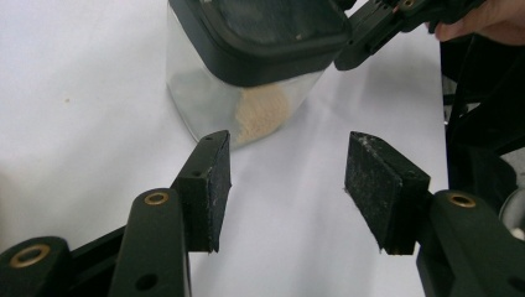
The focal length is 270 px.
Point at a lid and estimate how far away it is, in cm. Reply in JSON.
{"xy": [265, 41], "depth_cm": 10.7}
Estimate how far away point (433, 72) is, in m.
0.299
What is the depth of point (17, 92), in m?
0.154
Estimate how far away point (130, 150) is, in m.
0.158
